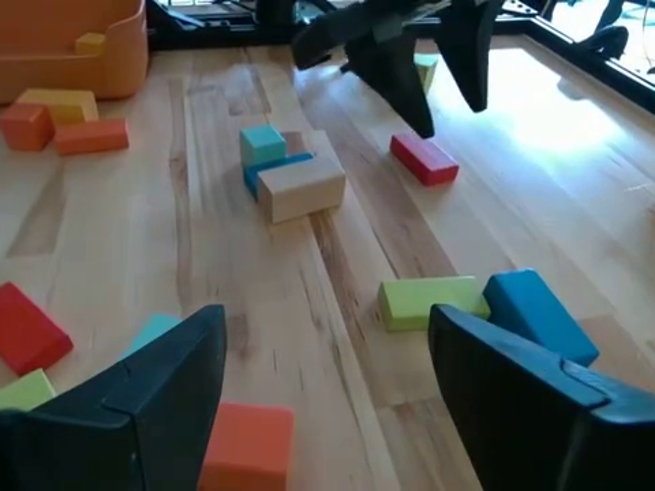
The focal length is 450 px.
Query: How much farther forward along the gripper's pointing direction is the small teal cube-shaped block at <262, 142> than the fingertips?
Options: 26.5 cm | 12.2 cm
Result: 26.5 cm
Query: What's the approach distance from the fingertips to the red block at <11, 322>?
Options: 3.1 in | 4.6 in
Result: 4.6 in
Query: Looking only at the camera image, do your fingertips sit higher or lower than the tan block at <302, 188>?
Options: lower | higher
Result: lower
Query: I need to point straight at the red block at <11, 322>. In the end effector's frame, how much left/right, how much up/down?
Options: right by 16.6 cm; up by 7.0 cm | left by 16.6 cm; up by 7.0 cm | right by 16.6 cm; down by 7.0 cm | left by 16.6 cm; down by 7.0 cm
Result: left by 16.6 cm; down by 7.0 cm
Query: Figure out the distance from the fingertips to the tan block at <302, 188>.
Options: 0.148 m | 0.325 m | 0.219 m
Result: 0.219 m
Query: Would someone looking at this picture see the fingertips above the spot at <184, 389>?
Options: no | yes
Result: yes
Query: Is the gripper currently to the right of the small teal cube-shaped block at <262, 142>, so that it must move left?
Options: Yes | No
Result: Yes
